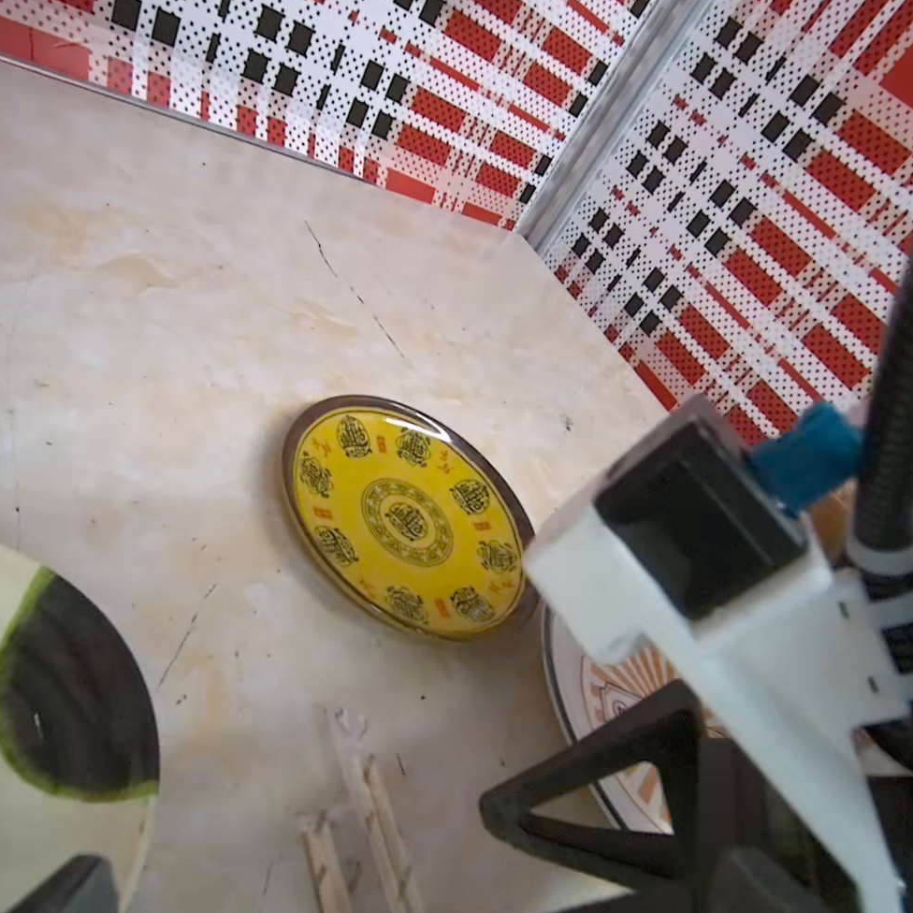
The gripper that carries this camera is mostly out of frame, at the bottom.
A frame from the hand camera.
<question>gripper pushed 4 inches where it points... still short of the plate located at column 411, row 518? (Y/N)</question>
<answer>Y.</answer>
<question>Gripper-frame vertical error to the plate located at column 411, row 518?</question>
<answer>Down by 2.3 inches.</answer>
